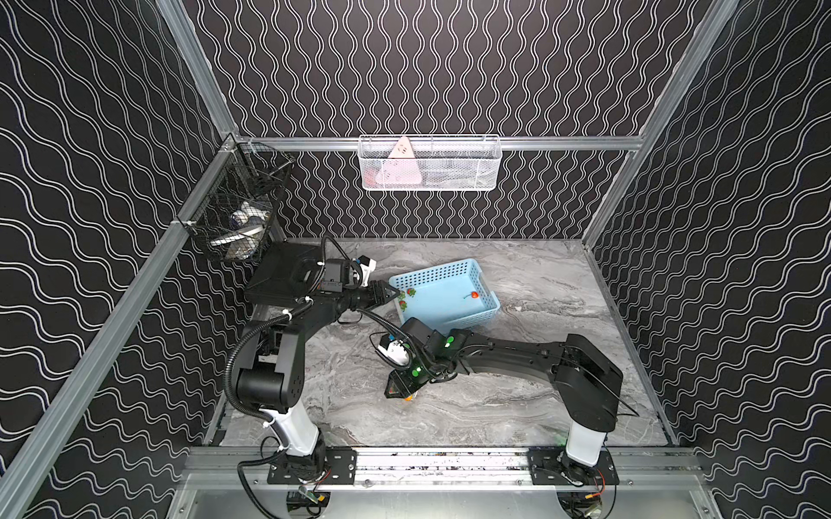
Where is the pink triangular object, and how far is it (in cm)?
(401, 167), 87.4 cm
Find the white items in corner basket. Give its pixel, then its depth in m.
(249, 222), 0.884 m
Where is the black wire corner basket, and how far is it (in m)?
(240, 193), 1.025 m
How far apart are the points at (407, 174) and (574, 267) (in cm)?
68.7
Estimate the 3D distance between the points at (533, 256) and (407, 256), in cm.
46.0
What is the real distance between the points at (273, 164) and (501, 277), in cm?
83.3
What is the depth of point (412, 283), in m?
1.06
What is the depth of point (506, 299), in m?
1.06
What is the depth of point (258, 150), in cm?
94.9
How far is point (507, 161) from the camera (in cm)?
102.6
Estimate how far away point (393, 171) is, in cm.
88.7
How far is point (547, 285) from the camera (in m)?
1.09
